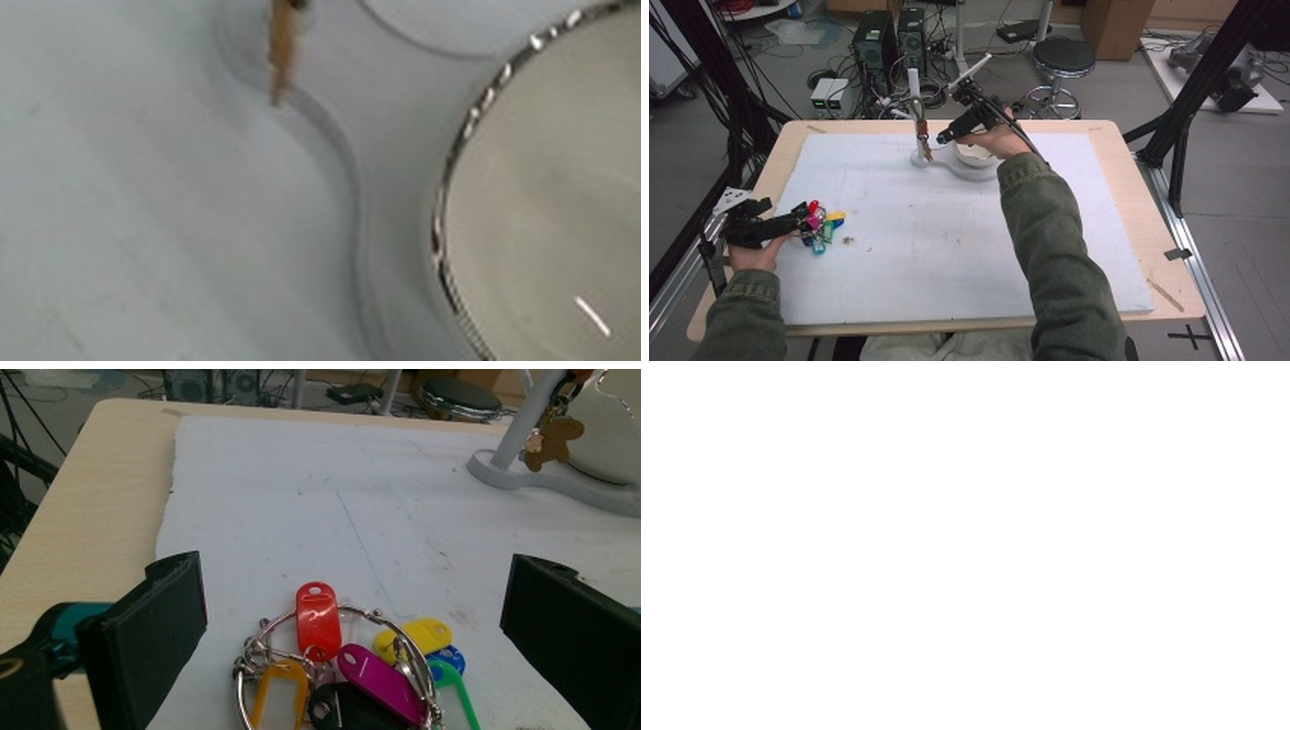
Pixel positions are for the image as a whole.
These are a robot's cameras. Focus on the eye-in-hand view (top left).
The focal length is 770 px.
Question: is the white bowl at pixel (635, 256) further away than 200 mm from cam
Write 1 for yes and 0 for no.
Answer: 1

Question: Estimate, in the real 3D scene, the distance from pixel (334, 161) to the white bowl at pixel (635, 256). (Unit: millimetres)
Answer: Approximately 110 mm

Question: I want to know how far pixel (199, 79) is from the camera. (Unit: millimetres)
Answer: Approximately 301 mm

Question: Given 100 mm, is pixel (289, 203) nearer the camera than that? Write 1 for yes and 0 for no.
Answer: 0

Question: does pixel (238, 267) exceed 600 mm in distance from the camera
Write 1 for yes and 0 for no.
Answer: 0

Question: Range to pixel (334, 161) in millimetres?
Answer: Approximately 296 mm

